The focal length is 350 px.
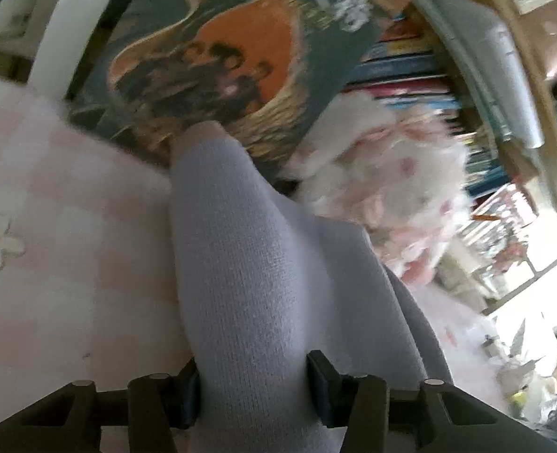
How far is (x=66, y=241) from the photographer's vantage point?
0.545 feet

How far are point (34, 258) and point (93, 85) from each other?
0.138m

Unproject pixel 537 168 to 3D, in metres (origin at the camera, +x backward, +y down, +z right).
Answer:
(-0.548, -0.133, 0.507)

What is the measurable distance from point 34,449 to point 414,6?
0.423 meters

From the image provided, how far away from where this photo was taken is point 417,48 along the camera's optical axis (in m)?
0.357

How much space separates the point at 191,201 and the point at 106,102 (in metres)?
0.143

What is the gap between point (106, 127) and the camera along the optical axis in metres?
0.231

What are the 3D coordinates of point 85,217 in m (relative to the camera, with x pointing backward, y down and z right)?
(-0.185, -0.008, -0.112)

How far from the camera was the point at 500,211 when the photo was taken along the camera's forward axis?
22.91 inches

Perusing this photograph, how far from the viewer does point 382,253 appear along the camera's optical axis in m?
0.337

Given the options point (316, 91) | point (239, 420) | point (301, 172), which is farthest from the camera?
point (301, 172)

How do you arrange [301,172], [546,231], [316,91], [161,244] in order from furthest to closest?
1. [546,231]
2. [301,172]
3. [316,91]
4. [161,244]

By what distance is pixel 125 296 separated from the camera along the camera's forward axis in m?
0.171

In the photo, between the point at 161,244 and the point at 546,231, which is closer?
the point at 161,244

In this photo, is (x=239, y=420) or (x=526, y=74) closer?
(x=239, y=420)

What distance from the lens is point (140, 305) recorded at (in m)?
0.174

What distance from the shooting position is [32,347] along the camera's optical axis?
11.9 cm

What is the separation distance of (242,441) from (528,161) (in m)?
0.704

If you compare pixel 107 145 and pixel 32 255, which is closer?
pixel 32 255

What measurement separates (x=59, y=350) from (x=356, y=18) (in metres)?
0.278

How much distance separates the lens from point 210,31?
21.6cm

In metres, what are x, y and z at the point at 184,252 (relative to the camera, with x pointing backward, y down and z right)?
(-0.134, 0.010, -0.037)

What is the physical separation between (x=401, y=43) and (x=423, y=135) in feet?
0.469
